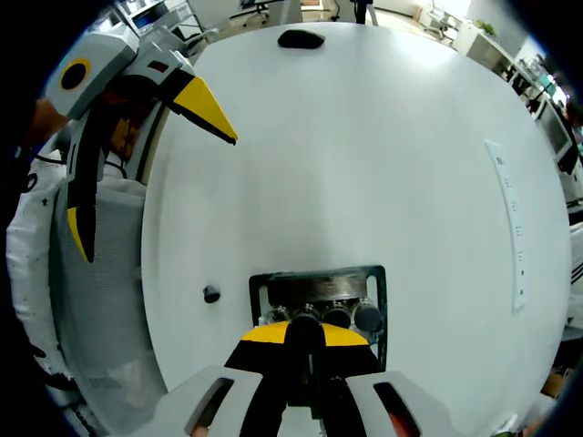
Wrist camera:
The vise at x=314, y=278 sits 147 mm from the camera.
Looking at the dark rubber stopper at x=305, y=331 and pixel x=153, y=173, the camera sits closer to the dark rubber stopper at x=305, y=331.
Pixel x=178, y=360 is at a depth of 183 mm.
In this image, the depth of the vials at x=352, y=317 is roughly 124 mm.
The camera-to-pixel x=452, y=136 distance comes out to 199 mm.
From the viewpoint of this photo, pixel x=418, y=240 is 184 mm away.
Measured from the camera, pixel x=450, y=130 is 201 mm away.
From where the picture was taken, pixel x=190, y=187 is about 217 mm away.
